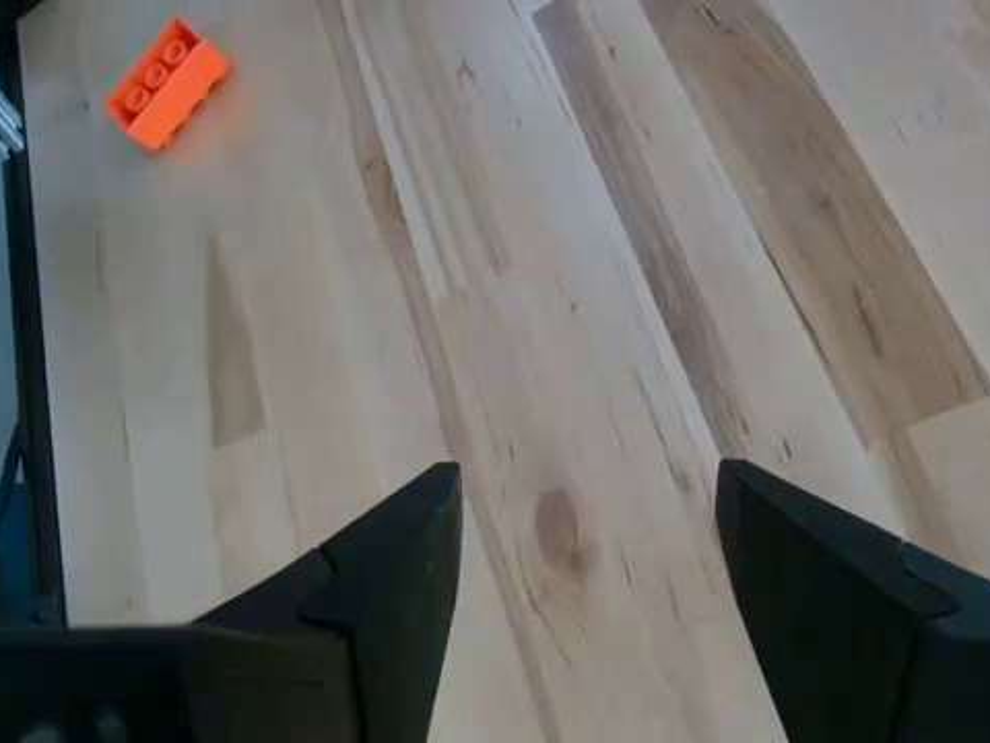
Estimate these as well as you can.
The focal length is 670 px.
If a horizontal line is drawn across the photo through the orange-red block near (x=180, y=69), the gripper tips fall below it.
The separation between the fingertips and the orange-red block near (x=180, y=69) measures 0.354 m.
